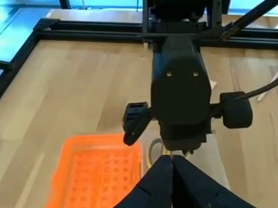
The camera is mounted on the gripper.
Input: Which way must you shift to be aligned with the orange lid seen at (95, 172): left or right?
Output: It's left for the orange lid seen at (95, 172).
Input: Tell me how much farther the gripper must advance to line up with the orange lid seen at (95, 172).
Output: That'd be 0.273 metres.
